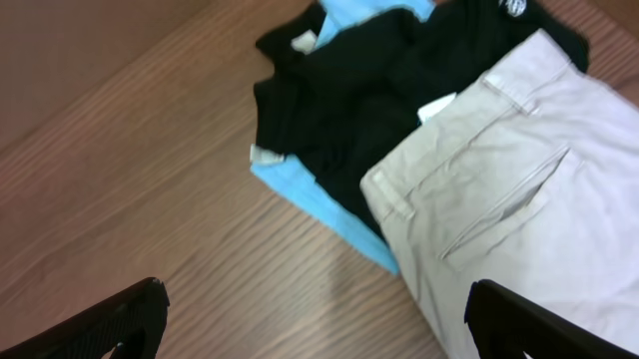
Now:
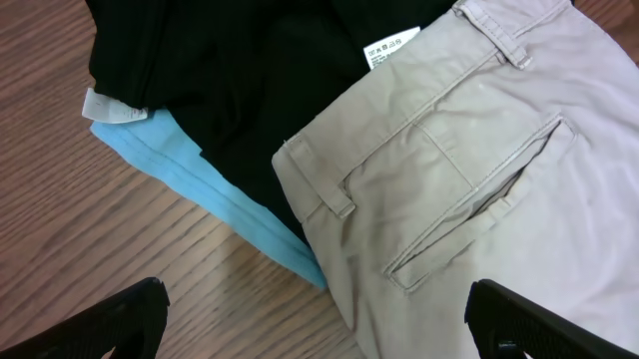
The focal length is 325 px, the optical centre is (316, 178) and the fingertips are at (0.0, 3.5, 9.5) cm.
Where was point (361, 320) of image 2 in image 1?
[423, 292]
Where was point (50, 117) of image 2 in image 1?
[228, 163]
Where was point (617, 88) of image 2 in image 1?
[614, 124]
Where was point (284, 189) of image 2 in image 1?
[367, 201]
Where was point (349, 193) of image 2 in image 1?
[411, 203]
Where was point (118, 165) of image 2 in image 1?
[264, 190]
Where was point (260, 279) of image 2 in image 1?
[352, 267]
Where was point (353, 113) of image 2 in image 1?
[412, 152]
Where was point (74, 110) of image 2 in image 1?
[241, 158]
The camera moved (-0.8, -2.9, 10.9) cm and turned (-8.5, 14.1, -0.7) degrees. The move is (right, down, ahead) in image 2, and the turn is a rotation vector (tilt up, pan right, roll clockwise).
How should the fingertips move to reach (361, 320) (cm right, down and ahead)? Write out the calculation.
In image 1: (423, 292)
Lens distortion: small
Without the rotation = (423, 292) rotated by (8.5, -14.1, 0.7) degrees = (336, 237)
Disparity in y = 237 - 320 = -83 px
Pixels from centre = 237 - 178 = 59 px
Depth = (focal length * move down - pixels from centre * move ahead) / disparity = (325 * (-2.9) - 59 * 10.9) / (-83) = (-942.5 - 643.1) / (-83) = -1585.6 / (-83) = 19.1 cm
Right of the camera = (x - centre x) * depth / focal length = (361 - 316) * 19.1 / 325 = 2.6 cm
Down from the camera = (y - centre y) * depth / focal length = (320 - 178) * 19.1 / 325 = 8.3 cm
From the fingertips = (right, down, depth) - fingertips = (2.6, 8.3, 19.1) - (0.0, 3.5, 9.5) = (2.6, 4.8, 9.6) cm
Is that point where the fingertips would close? no
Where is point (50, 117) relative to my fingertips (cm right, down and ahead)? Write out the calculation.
In image 1: (228, 163)
Lens distortion: small
Without the rotation = (228, 163) rotated by (8.5, -14.1, 0.7) degrees = (132, 108)
Disparity in x = 132 - 50 = 82 px
Pixels from centre = 132 - 316 = -184 px
Depth = (focal length * move right - pixels from centre * move ahead) / disparity = (325 * (-0.8) - (-184) * 10.9) / 82 = (-260 - (-2005.6)) / 82 = 1745.6 / 82 = 21.3 cm
Right of the camera ~ -17.7 cm
Down from the camera ~ -4.1 cm
From the fingertips = (right, down, depth) - fingertips = (-17.7, -4.1, 21.3) - (0.0, 3.5, 9.5) = (-17.7, -7.6, 11.8) cm
Is that point where the fingertips would close? no
